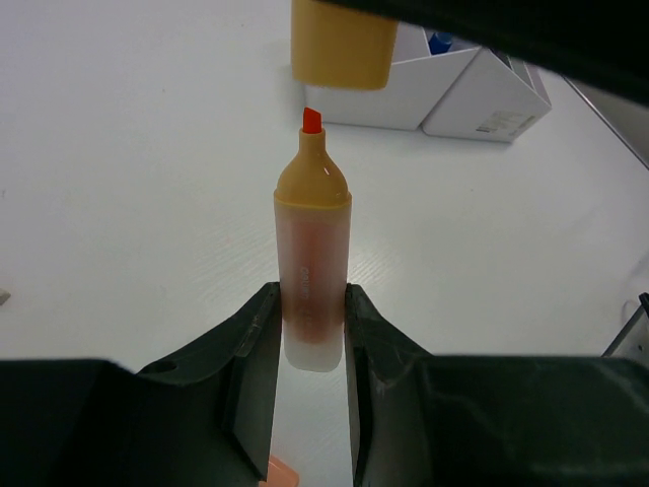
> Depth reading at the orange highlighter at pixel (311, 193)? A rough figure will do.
Maybe 11 cm.
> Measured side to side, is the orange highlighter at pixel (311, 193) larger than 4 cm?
No
